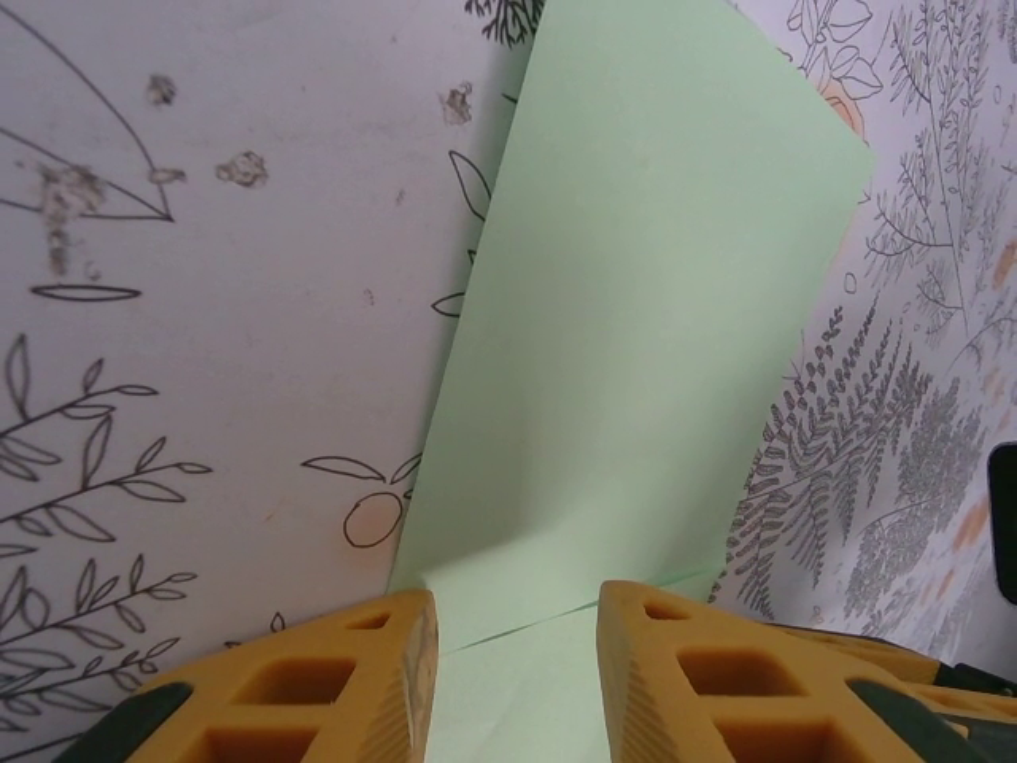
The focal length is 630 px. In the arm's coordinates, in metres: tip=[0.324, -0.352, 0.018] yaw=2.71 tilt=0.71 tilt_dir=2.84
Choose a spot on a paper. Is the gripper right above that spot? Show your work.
Paper: pixel (636, 318)
Where the gripper would land: (478, 586)
Error right in the image ≈ 0.034 m
Error up in the image ≈ 0.038 m
Image right, in the arm's axes = (cos(yaw), sin(yaw)) = (cos(2.71), sin(2.71)) = (-0.908, 0.418)
Image up, in the arm's axes = (-sin(yaw), cos(yaw)) = (-0.418, -0.908)
Move = error right × image right + error up × image up = 0.034 × (-0.908, 0.418) + 0.038 × (-0.418, -0.908) = (-0.047, -0.020) m
New position = tip + move = (0.324, -0.352) + (-0.047, -0.020) = (0.277, -0.372) m
Length of the move = √((-0.047)² + (-0.020)²) = 0.051 m
Lined up (within 0.02 m)? 0.051 ≥ 0.02, so no
